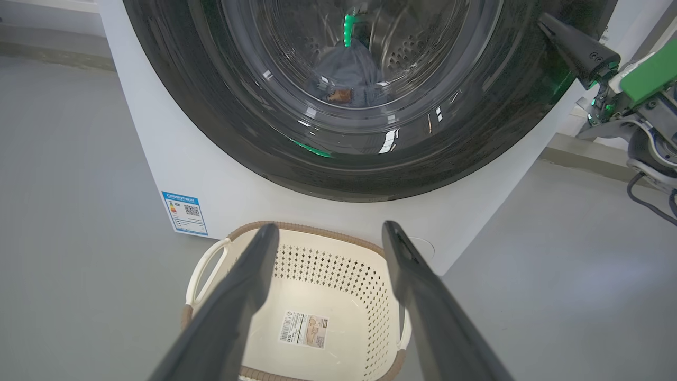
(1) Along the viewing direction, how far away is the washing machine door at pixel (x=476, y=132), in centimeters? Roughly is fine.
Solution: 30 cm.
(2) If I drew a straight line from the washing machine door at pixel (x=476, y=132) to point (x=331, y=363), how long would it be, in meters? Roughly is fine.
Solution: 0.40 m.
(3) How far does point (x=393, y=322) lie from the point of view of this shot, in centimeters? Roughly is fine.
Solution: 37 cm.
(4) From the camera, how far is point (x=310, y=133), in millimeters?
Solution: 347 mm.
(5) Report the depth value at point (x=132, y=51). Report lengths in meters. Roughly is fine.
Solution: 0.29 m.
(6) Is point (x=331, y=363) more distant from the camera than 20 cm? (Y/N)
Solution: Y.
